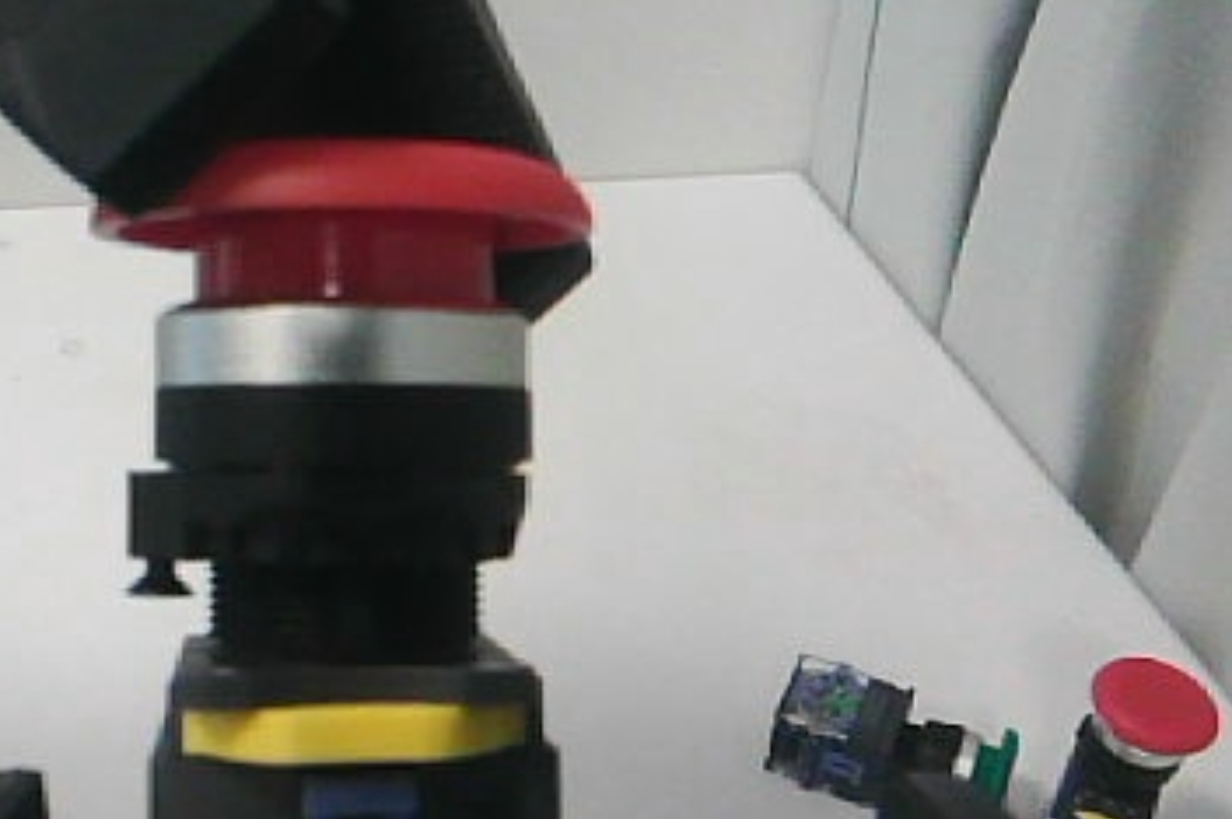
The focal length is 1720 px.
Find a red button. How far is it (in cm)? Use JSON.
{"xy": [1149, 698], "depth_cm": 54.2}
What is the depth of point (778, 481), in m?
0.723
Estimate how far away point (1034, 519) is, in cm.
72.1
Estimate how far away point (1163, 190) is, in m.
0.662
